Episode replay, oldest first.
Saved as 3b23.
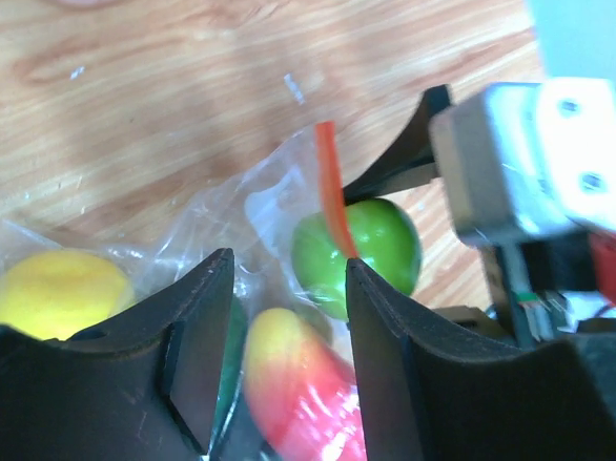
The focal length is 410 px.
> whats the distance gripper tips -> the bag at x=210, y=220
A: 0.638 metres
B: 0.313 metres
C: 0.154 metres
C
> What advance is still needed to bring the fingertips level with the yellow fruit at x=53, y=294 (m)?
0.008 metres
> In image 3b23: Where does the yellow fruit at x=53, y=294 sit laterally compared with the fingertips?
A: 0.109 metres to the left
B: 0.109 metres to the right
A
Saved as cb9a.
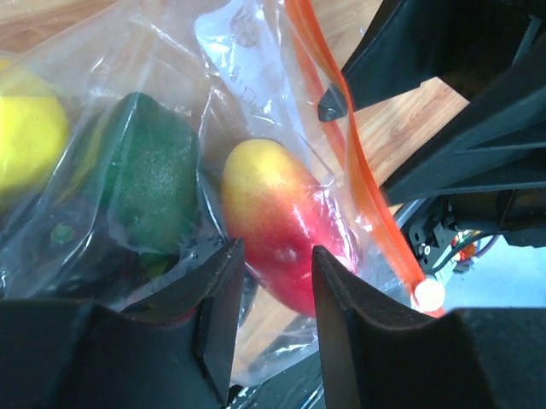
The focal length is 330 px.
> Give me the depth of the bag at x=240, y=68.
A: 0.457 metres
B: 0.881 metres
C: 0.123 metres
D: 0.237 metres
D
